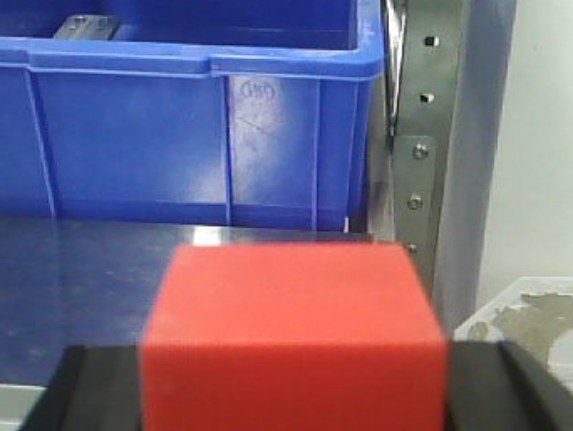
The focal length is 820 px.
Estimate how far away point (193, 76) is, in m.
0.532
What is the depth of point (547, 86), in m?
0.755
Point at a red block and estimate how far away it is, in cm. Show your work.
Position in the image: (295, 358)
Edges: (144, 420), (443, 420)
Size in the image = 443 − 144 = 299 px
Physical size ≈ 3.2 cm
Depth = focal length × physical size / size in the image = 820 × 3.2 / 299 = 8.8 cm
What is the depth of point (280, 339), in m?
0.084
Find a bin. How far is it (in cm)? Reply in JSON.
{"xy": [216, 111], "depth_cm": 55.9}
